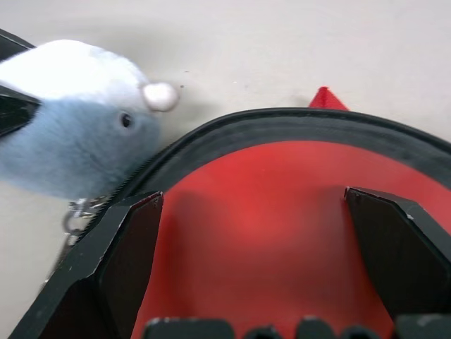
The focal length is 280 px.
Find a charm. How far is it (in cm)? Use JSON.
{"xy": [71, 142], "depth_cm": 10.4}
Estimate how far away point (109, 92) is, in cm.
11.3
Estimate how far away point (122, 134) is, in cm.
11.9
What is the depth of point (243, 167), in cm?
11.9
